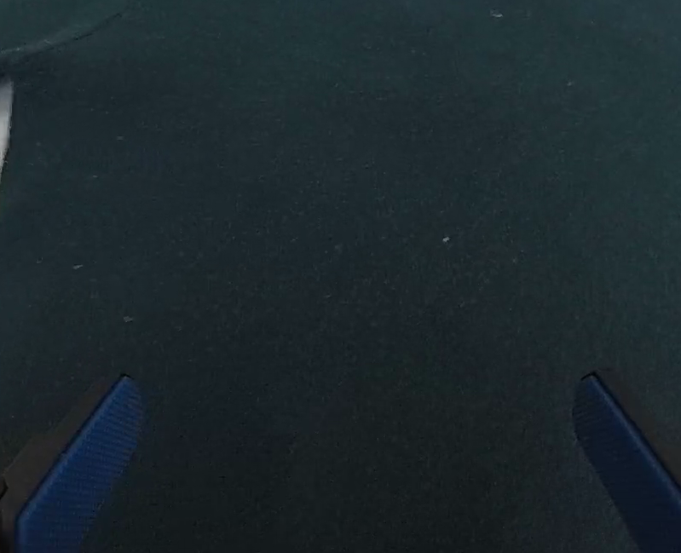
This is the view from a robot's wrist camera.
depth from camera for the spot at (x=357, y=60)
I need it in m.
0.209
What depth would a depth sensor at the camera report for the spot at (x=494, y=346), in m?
0.160
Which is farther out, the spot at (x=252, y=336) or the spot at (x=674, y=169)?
spot at (x=674, y=169)
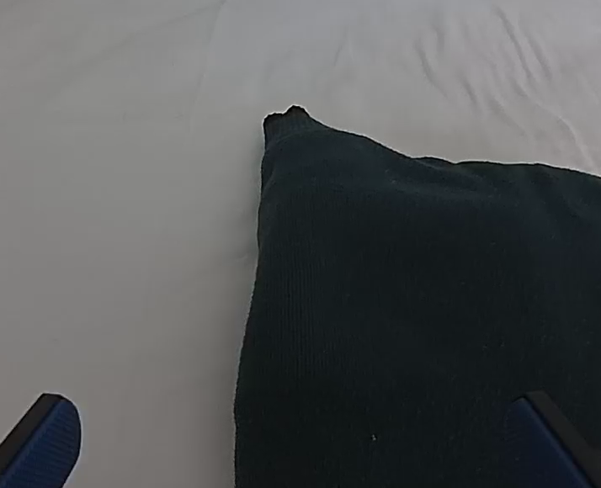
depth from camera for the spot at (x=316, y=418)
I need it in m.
0.201
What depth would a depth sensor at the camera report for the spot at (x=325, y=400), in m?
0.205
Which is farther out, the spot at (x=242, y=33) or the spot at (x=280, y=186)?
spot at (x=242, y=33)
